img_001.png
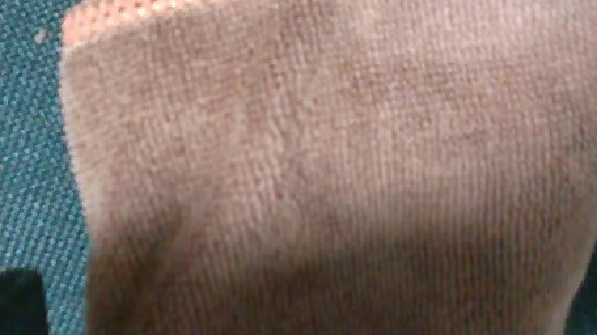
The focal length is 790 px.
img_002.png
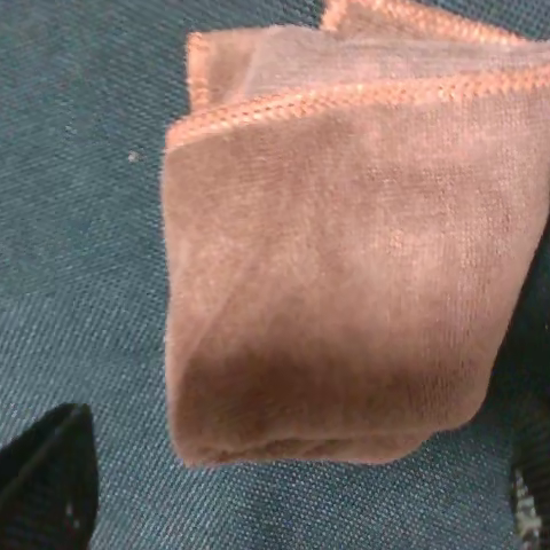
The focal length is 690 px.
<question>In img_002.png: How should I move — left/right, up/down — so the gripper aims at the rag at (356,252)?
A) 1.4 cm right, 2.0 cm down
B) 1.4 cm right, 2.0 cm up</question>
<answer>B</answer>
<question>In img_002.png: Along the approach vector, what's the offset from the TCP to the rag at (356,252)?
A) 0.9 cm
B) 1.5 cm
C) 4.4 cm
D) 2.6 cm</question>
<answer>C</answer>
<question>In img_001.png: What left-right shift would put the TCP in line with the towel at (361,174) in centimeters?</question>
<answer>0.5 cm right</answer>
